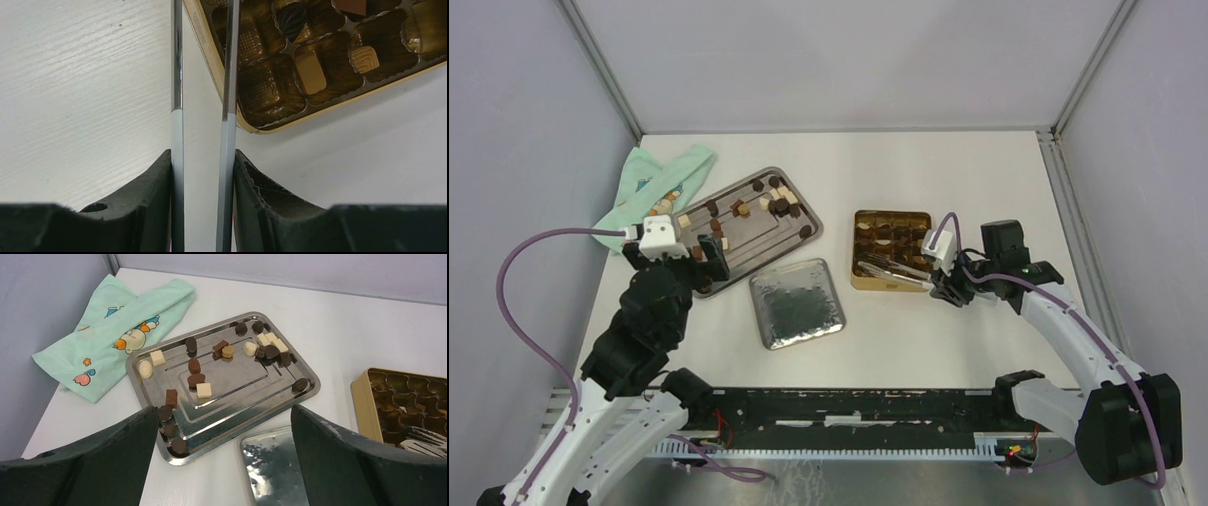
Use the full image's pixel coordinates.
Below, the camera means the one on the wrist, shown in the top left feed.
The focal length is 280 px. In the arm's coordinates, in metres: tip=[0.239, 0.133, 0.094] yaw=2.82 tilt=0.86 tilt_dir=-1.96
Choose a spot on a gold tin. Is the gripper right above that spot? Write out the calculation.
Gold tin: at (270, 90)
Going straight down, the gripper lands at: (196, 140)
Error right in the image ≈ 0.060 m
Error up in the image ≈ 0.042 m
Image right, in the arm's axes = (cos(yaw), sin(yaw)) = (cos(2.82), sin(2.82)) = (-0.949, 0.316)
Image up, in the arm's axes = (-sin(yaw), cos(yaw)) = (-0.316, -0.949)
Move = error right × image right + error up × image up = 0.060 × (-0.949, 0.316) + 0.042 × (-0.316, -0.949) = (-0.070, -0.021) m
Target = tip + move = (0.239, 0.133) + (-0.070, -0.021) = (0.169, 0.112) m
Distance to move = √((-0.070)² + (-0.021)²) = 0.073 m
Lined up (within 0.02 m)? 0.073 ≥ 0.02, so no
